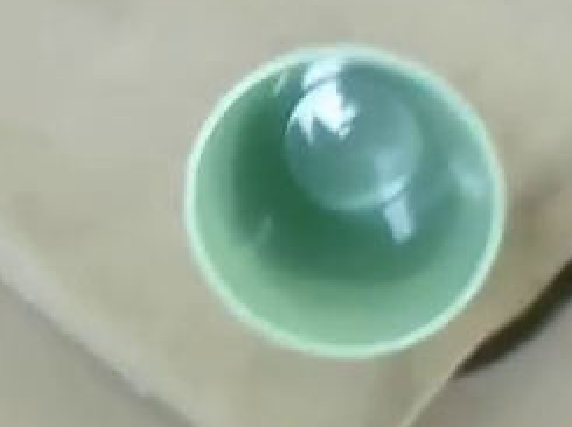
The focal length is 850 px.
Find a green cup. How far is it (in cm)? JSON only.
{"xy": [344, 176], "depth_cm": 37.4}
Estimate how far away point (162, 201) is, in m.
0.40
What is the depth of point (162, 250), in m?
0.40
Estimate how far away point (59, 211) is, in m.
0.40
